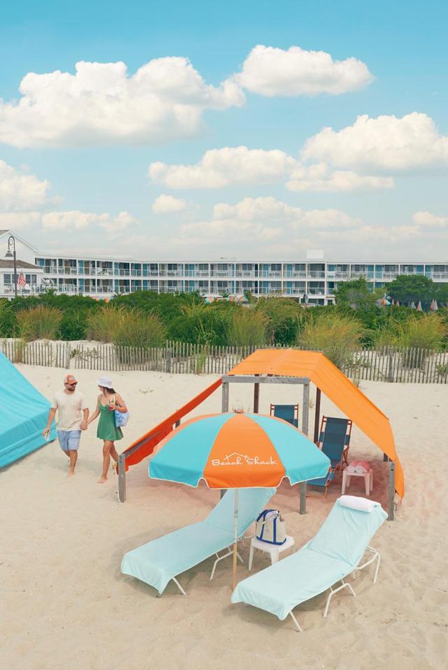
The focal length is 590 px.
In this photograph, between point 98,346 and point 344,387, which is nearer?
point 344,387

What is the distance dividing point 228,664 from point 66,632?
59.2 inches

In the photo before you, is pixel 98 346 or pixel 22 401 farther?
pixel 98 346

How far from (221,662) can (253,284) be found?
234 feet

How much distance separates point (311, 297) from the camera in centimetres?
7469

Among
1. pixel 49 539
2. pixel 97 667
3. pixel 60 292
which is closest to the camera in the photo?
pixel 97 667

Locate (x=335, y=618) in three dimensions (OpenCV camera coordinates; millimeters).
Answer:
(1035, 2622, 5473)

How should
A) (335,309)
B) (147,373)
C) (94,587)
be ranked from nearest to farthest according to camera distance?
(94,587) < (147,373) < (335,309)

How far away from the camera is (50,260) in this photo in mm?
70250

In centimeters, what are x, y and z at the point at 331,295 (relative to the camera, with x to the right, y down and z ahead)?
(1367, -502, 7512)

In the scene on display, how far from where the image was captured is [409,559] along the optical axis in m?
6.59

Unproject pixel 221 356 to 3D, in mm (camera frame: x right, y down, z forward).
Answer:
(-90, 690, 19141)

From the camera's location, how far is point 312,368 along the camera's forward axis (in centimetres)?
841

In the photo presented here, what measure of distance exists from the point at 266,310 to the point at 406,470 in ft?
47.9

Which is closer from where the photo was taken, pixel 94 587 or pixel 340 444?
pixel 94 587

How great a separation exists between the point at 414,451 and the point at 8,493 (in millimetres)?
6974

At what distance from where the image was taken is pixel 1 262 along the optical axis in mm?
64812

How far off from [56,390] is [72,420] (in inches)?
294

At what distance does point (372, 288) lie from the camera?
7544 centimetres

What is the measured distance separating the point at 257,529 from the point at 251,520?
12.6 inches

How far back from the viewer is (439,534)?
7.22 m

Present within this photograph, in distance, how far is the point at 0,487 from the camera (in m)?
8.83

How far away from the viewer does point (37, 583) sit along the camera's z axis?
6.09 m
